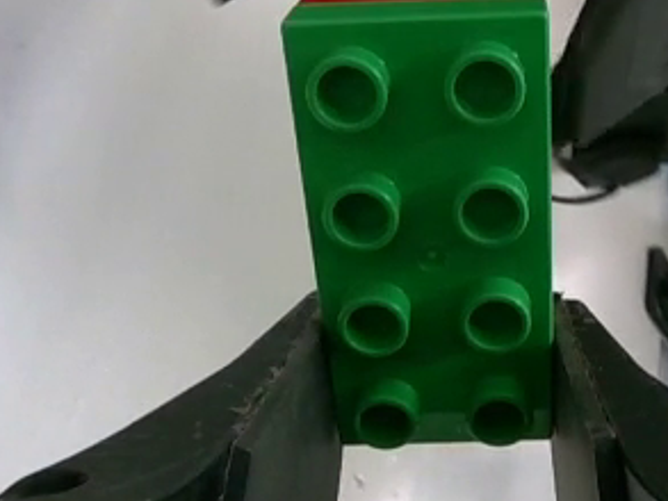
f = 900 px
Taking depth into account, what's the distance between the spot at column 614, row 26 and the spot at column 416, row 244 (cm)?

Roughly 4.0 centimeters in a straight line.

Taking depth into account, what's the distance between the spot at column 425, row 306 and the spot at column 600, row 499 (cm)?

Roughly 4.7 centimeters in a straight line.

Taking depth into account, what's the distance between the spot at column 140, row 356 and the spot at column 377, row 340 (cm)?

Roughly 24.4 centimeters in a straight line.

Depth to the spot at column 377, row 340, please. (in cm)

It's roughly 12.3 centimeters from the lens.

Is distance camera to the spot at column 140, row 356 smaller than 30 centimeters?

No.

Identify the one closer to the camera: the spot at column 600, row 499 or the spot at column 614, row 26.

The spot at column 600, row 499, by the look of it.

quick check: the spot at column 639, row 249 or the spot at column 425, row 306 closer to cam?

The spot at column 425, row 306 is nearer the lens.

